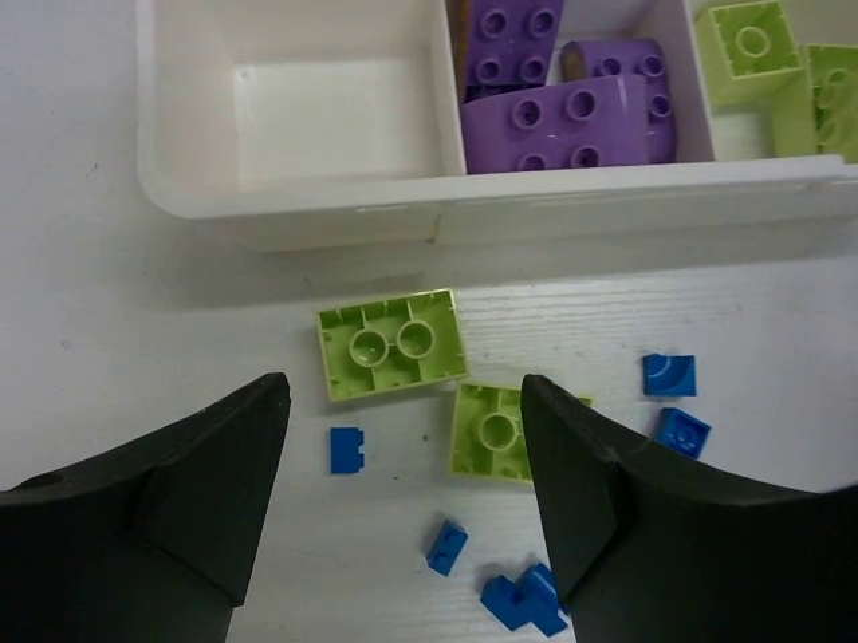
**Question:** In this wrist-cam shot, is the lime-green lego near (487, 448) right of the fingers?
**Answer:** yes

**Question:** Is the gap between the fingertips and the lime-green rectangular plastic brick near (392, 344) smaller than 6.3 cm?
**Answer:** yes

